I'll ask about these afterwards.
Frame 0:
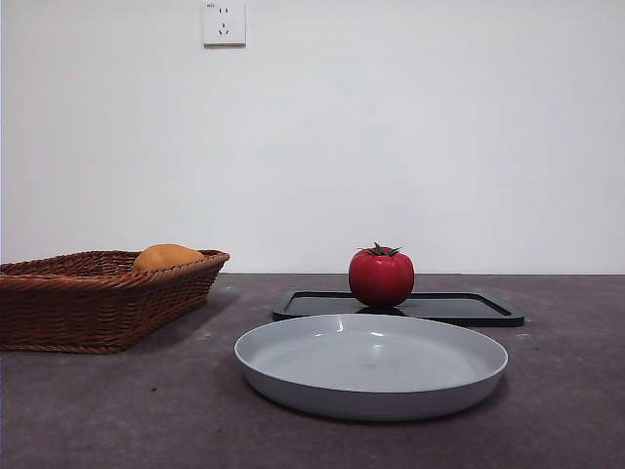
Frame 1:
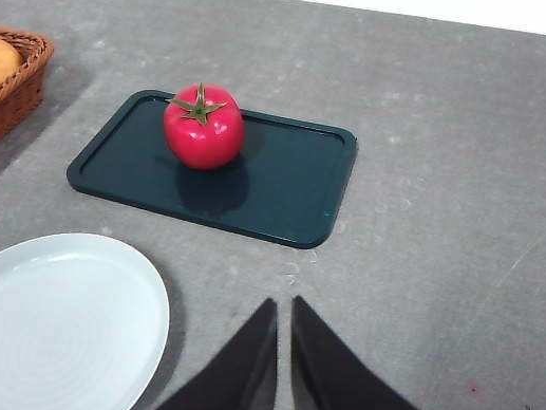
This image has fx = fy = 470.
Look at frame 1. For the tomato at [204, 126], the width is 73 millimeters.
